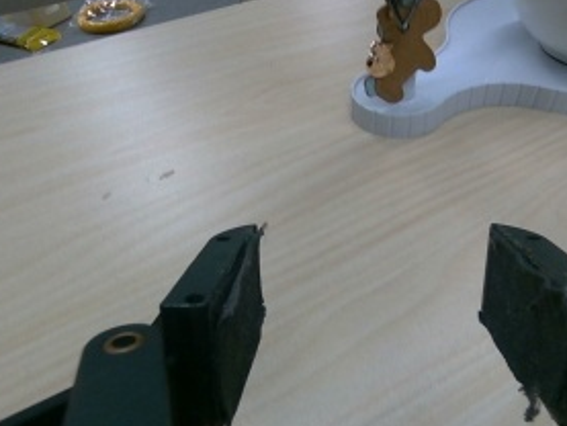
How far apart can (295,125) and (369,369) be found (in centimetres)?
15.8

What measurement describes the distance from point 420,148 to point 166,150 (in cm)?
14.5

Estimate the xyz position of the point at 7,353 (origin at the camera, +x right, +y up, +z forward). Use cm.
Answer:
(-10.6, -5.4, 18.2)

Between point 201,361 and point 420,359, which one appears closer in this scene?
point 201,361

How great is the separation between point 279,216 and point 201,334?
148 mm

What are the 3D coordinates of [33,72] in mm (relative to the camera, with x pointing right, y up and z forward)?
(-181, 103, 350)

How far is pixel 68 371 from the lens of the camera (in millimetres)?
173

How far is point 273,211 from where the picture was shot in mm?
220

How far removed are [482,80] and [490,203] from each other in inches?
3.73

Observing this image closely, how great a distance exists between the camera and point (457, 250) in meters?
0.19

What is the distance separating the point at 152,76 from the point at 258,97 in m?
0.09

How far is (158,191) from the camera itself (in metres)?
0.24

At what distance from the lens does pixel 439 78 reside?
268 mm

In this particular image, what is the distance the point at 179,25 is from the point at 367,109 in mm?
214

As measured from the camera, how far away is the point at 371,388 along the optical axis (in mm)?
153

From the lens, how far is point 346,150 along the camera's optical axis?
24.8 cm

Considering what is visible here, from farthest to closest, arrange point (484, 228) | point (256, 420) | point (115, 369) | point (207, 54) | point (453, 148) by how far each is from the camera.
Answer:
point (207, 54)
point (453, 148)
point (484, 228)
point (256, 420)
point (115, 369)

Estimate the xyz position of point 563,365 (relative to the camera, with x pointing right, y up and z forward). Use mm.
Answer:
(46, -25, 67)

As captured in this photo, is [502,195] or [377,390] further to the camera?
[502,195]

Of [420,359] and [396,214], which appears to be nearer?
[420,359]

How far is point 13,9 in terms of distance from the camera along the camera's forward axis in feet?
4.30

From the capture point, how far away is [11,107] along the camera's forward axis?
1.041 feet

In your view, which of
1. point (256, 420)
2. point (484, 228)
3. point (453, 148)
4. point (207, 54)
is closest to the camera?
point (256, 420)
